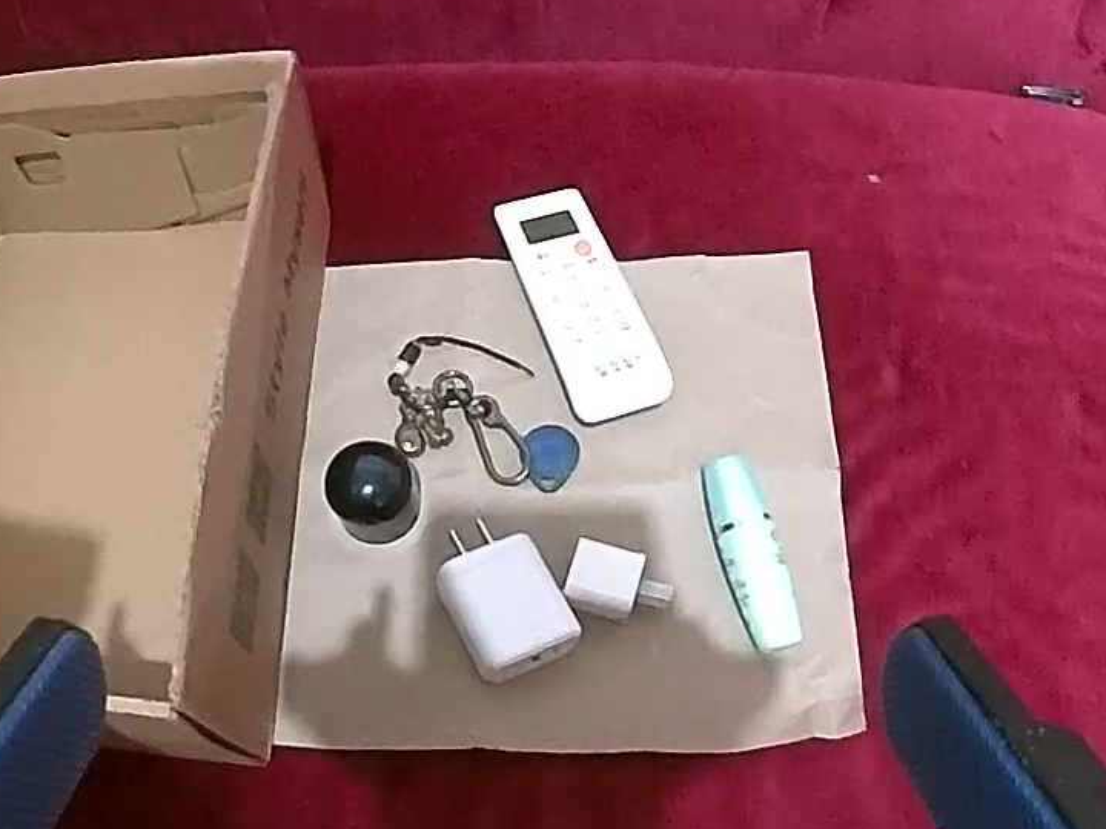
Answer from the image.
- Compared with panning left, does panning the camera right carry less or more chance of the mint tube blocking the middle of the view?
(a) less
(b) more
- (b)
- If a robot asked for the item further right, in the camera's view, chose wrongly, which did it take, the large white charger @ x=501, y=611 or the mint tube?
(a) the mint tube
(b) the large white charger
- (b)
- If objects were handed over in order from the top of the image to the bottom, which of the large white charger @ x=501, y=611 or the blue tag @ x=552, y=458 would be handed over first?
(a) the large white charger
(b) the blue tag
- (b)
